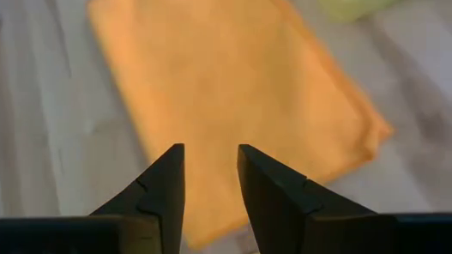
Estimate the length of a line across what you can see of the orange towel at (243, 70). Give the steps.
Actual size ≈ 19.5 cm
Edge pixels: (136, 126), (313, 34)
Size in pixels = √((313 - 136)² + (126 - 34)²) = 199 px
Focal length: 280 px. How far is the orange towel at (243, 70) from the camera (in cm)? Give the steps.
Distance from the camera = focal length × actual size / size in pixels = 280 × 19.5 / 199 = 27.4 cm
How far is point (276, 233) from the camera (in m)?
0.074
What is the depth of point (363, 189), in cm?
21.8
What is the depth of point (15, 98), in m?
0.348
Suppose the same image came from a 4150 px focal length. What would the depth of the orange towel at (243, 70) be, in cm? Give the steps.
Distance from the camera = focal length × actual size / size in pixels = 4150 × 19.5 / 199 = 406.7 cm
